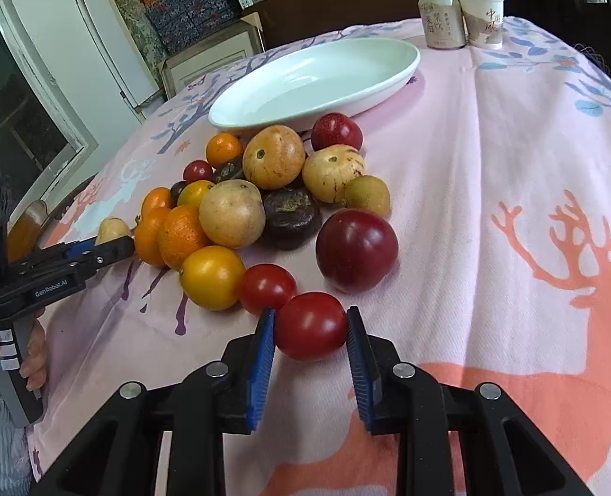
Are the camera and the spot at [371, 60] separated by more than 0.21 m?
yes
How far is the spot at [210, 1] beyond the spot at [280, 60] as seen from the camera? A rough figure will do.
0.62 m
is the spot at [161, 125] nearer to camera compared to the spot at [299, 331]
no
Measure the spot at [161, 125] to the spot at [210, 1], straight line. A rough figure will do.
1.11 m
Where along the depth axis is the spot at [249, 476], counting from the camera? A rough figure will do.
0.10 m
